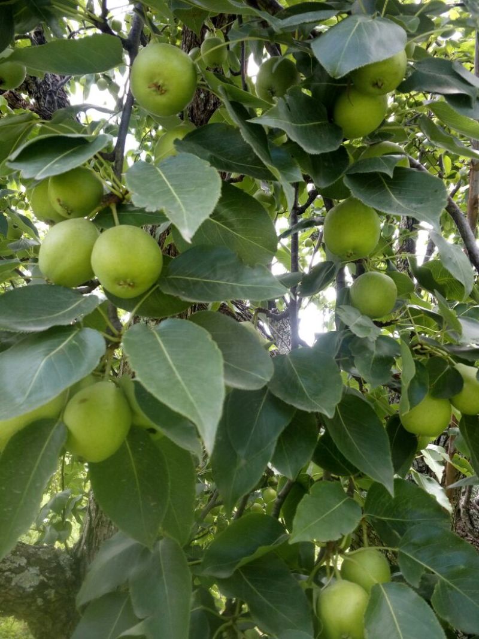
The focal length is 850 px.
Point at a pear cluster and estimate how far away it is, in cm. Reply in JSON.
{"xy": [85, 241], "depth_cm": 63.3}
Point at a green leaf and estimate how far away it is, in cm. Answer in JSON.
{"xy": [181, 370], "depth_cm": 51.7}
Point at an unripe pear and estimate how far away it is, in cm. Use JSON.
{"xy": [126, 260], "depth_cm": 59.6}
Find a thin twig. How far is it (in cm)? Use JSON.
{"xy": [130, 96], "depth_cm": 76.5}
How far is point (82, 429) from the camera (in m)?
0.592
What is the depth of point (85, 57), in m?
0.694
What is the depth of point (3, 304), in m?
0.605
